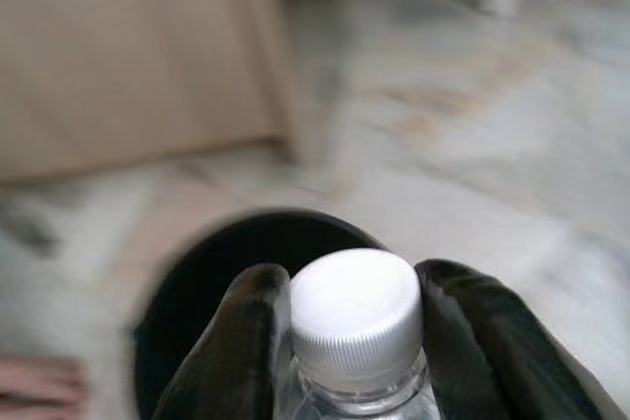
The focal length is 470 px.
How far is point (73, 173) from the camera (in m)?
0.840
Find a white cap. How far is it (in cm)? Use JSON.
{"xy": [357, 314], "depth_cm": 8.6}
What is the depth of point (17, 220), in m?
0.912
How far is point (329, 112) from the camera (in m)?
0.872
